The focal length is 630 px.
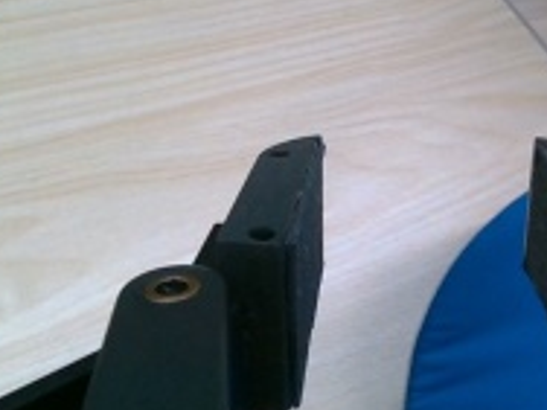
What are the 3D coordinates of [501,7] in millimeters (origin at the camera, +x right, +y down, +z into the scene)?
(95, -83, 251)

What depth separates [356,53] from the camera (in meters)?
0.240

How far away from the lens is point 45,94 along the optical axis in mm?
238

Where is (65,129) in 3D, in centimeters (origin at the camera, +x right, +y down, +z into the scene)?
(-6.9, -2.6, 22.8)

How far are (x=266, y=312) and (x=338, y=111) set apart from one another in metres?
0.150

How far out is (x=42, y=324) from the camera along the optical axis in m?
0.188

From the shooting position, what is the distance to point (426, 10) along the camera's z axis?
0.253 metres

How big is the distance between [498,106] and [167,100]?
119 mm

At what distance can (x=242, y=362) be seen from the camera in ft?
0.275

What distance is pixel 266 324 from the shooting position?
8.4 centimetres

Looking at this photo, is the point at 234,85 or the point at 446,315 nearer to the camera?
the point at 446,315

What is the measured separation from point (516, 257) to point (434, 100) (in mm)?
95

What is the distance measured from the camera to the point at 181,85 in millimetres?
236

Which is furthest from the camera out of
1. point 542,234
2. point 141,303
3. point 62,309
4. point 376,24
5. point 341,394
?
point 376,24

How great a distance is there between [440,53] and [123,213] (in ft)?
0.425

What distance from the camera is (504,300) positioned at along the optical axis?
5.69 inches

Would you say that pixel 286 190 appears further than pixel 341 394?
No

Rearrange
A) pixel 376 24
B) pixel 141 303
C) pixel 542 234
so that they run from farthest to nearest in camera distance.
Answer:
1. pixel 376 24
2. pixel 542 234
3. pixel 141 303

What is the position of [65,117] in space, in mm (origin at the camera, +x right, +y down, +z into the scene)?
(-69, -30, 231)

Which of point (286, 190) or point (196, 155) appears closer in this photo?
point (286, 190)

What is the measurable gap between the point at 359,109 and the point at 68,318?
0.114 meters

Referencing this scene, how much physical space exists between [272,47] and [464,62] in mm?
74

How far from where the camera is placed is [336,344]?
0.176m
